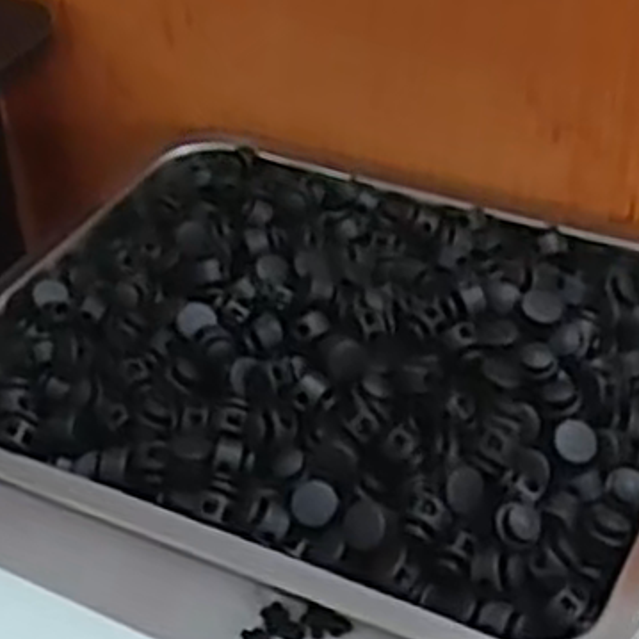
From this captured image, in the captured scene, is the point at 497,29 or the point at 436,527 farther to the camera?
the point at 497,29

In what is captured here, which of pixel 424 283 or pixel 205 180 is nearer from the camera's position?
pixel 424 283

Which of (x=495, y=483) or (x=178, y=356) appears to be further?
(x=178, y=356)

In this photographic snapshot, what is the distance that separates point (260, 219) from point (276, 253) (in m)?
0.038

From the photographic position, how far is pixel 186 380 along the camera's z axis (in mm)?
501

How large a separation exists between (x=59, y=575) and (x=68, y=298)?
120 mm

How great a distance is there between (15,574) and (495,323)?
214 mm

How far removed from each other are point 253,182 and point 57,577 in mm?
216

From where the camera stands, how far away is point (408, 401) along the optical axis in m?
0.474

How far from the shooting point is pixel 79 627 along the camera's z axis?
49.1cm

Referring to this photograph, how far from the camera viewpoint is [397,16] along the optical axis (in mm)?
602

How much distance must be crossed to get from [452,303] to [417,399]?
0.178 feet

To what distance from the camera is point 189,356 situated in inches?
19.89

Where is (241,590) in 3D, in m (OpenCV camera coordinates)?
(-0.030, 0.104, 0.496)

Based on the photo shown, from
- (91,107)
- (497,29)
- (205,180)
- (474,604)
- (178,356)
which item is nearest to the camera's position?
(474,604)

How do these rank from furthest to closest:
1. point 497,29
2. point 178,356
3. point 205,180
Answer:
point 205,180 > point 497,29 > point 178,356

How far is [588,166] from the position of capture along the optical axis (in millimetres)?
593

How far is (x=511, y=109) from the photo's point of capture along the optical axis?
0.591 metres

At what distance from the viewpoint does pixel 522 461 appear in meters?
0.461

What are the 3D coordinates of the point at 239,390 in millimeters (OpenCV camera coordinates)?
(-30, 27, 487)

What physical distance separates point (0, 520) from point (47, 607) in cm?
5.0

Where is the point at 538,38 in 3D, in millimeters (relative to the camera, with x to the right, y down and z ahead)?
(95, -122, 570)

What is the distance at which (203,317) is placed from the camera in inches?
20.15
